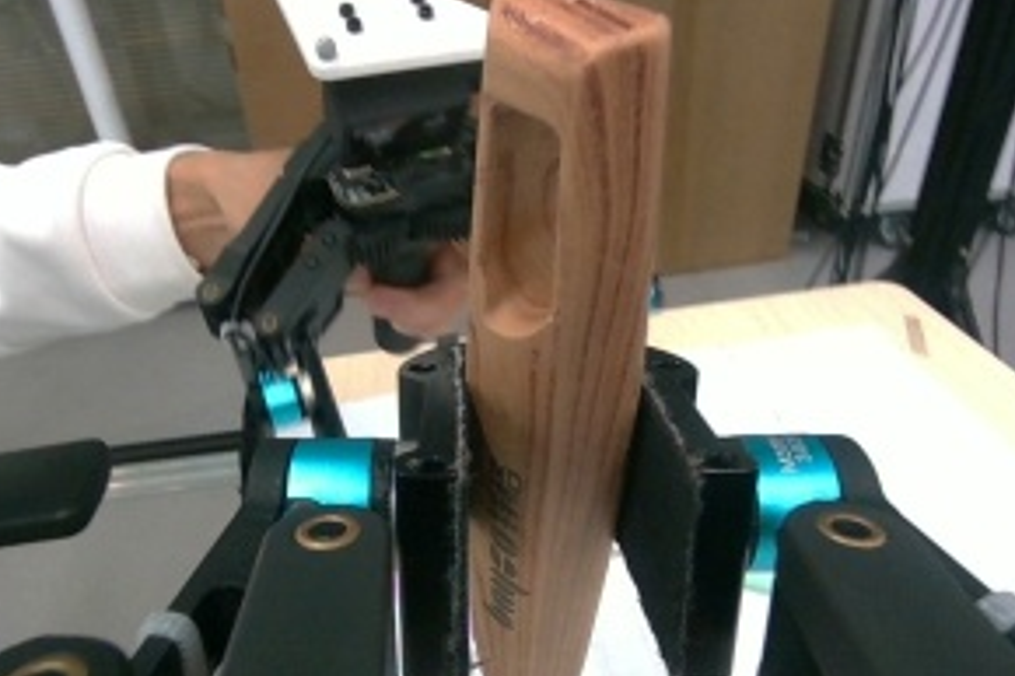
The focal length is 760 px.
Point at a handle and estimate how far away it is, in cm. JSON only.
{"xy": [572, 103], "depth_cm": 7.0}
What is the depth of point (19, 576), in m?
1.332
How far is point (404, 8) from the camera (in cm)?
21.1
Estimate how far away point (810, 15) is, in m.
1.748
